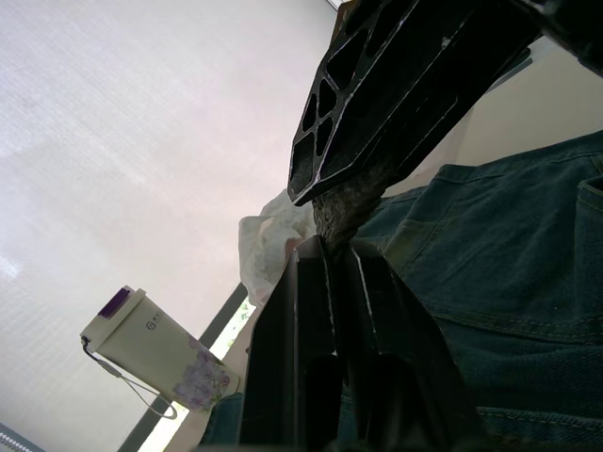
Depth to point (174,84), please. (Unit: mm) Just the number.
964
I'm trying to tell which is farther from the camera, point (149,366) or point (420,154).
point (149,366)
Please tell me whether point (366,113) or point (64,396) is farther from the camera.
point (64,396)
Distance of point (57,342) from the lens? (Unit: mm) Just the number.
675
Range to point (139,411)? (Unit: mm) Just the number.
683
